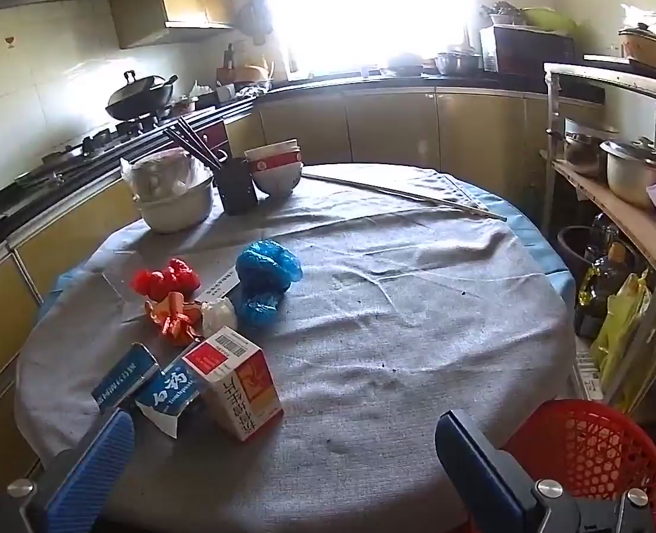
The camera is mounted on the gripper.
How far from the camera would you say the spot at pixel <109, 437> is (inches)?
3.2 in
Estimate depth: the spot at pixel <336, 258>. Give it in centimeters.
51.9 cm
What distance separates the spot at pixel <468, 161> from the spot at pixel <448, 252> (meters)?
1.297 m
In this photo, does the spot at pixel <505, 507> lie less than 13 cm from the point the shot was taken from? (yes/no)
Yes
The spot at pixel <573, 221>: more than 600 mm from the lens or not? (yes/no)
Yes
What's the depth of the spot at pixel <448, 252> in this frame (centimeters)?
49.4 cm
